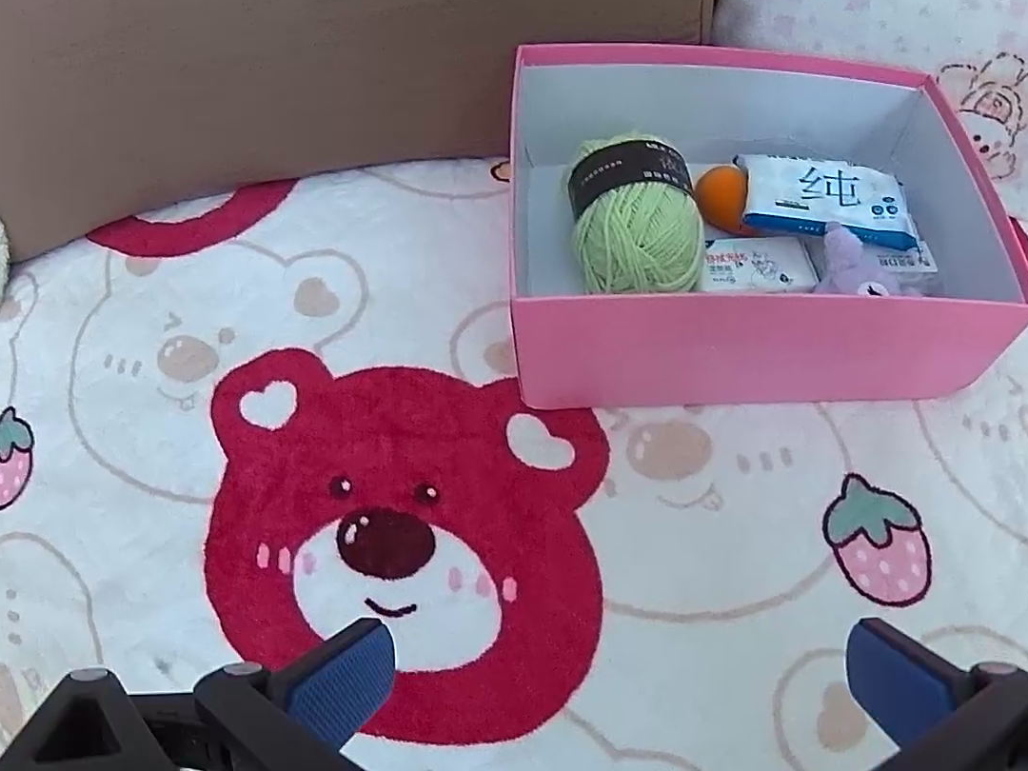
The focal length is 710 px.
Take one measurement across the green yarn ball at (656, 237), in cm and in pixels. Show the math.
Actual size ≈ 7.7 cm
Endpoints: (573, 237), (703, 237)
Size in the image = 703 - 573 = 130 px
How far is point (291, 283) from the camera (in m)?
0.433
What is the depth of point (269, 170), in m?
0.451
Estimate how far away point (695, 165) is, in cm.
49.6
